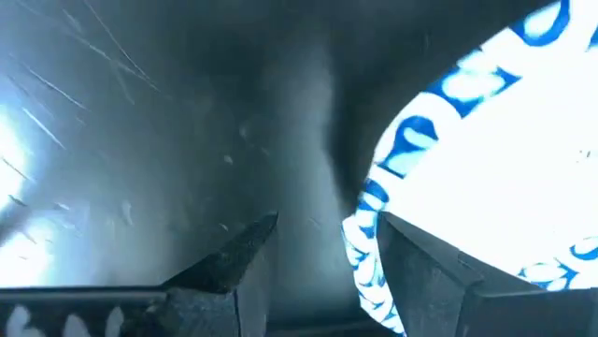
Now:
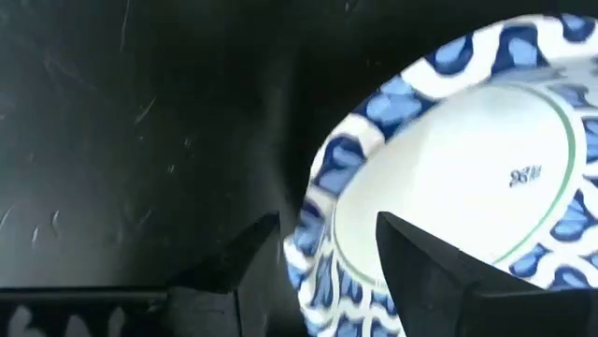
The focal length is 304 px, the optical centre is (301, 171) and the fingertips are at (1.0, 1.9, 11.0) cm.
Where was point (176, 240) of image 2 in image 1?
[231, 226]
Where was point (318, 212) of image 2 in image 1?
[381, 194]
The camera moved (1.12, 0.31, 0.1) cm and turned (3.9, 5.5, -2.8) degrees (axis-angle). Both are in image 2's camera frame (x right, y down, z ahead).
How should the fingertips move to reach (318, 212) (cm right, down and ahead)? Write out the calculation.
In image 1: (381, 194)
Lens distortion: small
Corrected for the turn = (381, 194) rotated by (-3.9, -5.5, 2.8) degrees = (349, 217)
Parallax in x = 349 - 318 = 31 px
Pixels from centre = 349 - 301 = 48 px
Depth = (focal length × move right - pixels from centre × move ahead) / parallax = (304 × 1.12 - 48 × 0.1) / 31 = (340.48 - 4.8) / 31 = 335.68 / 31 = 10.8 cm
Right of the camera = (x - centre x) × depth / focal length = (318 - 301) × 10.8 / 304 = 0.6 cm
Down from the camera = (y - centre y) × depth / focal length = (212 - 171) × 10.8 / 304 = 1.5 cm
From the fingertips = (right, down, depth) - fingertips = (0.6, 1.5, 10.8) - (1.0, 1.9, 11.0) = (-0.4, -0.4, -0.2) cm
Is that point where the fingertips would close? yes
